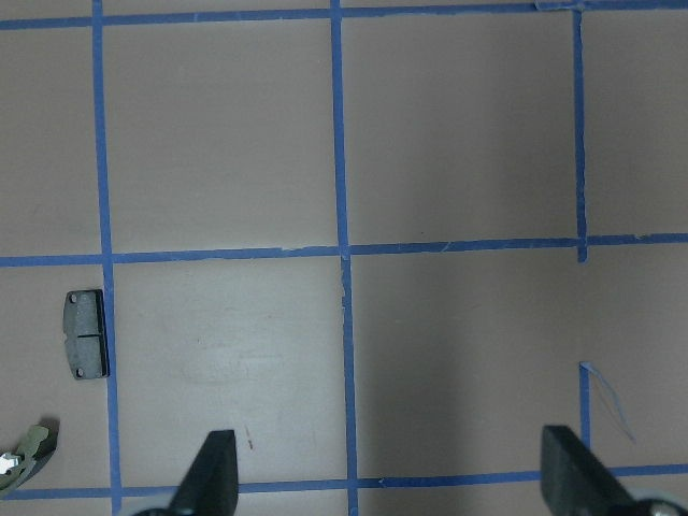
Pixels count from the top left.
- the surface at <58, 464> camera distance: 507 mm.
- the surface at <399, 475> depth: 511 mm.
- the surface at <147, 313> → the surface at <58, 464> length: 181 mm.
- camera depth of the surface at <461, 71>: 505 mm.
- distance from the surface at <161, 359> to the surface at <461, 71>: 422 mm.
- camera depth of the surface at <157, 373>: 507 mm.
